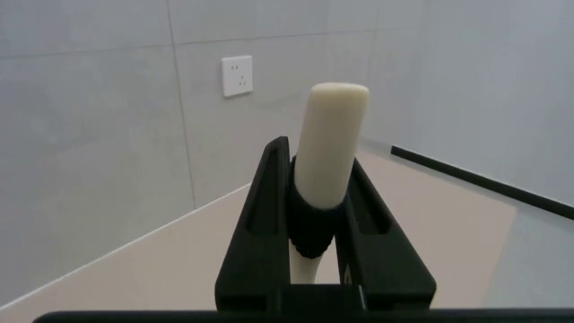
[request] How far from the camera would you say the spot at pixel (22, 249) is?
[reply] Close to 18.6 inches.
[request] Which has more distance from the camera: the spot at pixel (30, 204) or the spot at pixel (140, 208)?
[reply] The spot at pixel (140, 208) is the more distant one.
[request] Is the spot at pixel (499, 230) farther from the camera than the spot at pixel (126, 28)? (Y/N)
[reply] Y
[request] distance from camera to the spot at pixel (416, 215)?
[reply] About 30.8 inches from the camera.
